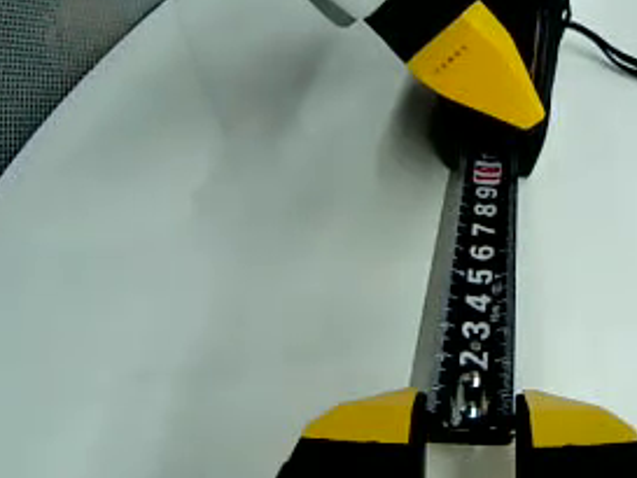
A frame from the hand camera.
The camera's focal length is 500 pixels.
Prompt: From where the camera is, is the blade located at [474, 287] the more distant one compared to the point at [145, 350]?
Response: no

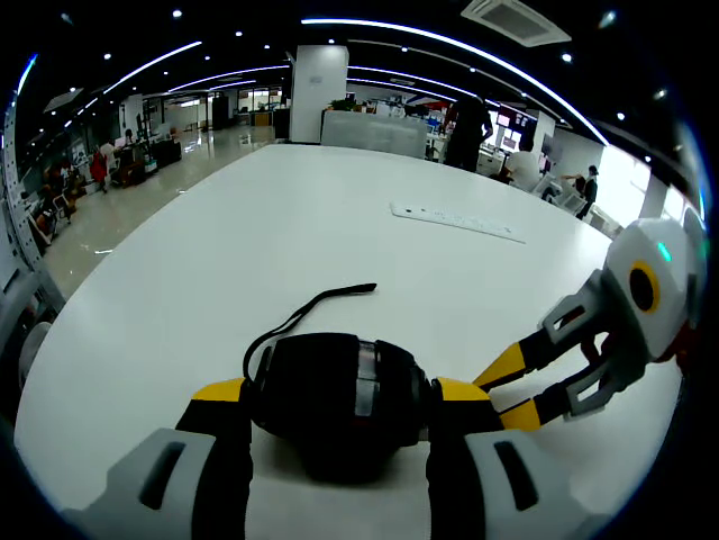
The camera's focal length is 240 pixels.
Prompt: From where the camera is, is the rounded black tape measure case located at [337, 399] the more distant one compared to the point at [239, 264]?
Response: no

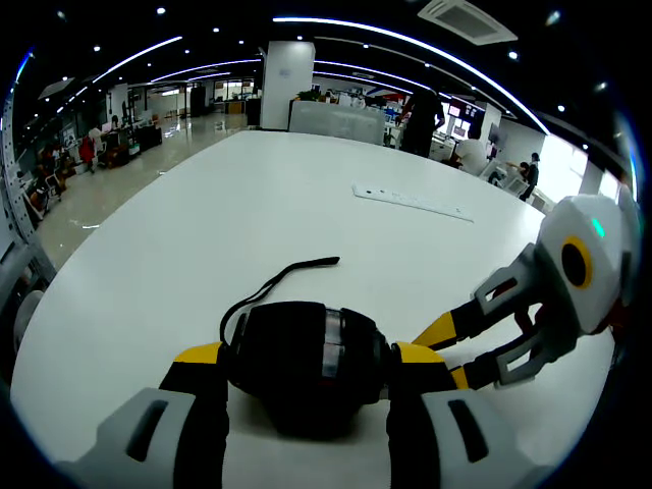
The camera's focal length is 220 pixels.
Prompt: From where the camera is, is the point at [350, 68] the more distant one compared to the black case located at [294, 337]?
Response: yes

